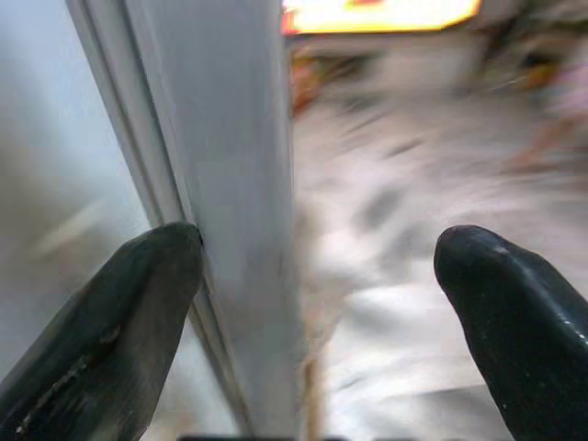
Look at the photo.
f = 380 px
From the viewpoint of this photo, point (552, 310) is 2.5 in away.
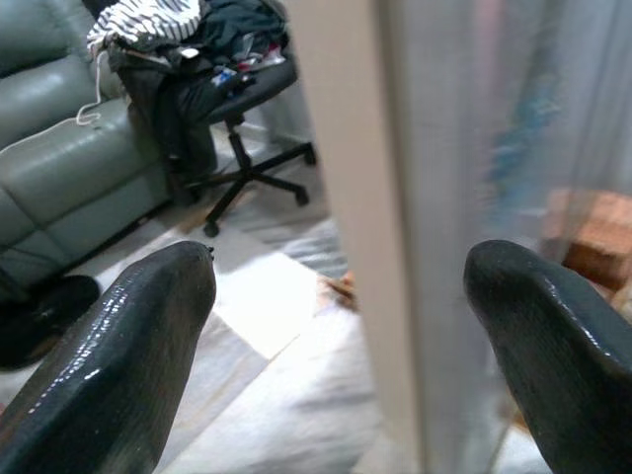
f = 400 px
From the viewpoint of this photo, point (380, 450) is 31.3 in away.
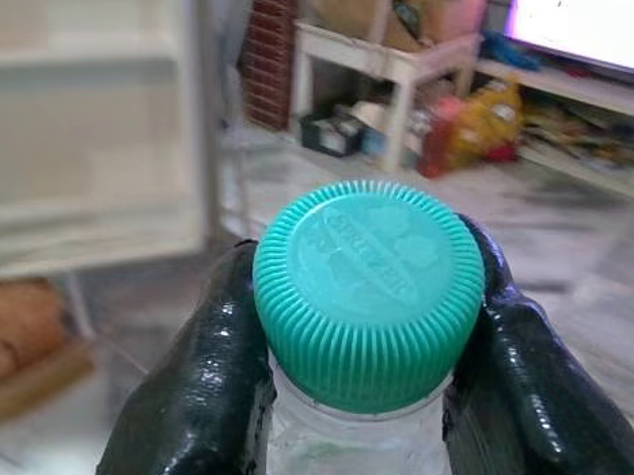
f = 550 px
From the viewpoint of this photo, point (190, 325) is 2.8 in away.
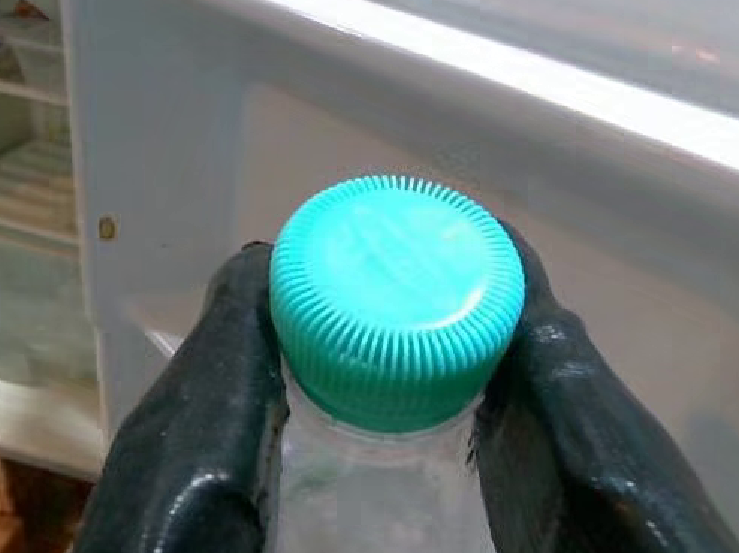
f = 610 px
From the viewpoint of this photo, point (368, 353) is 2.7 in away.
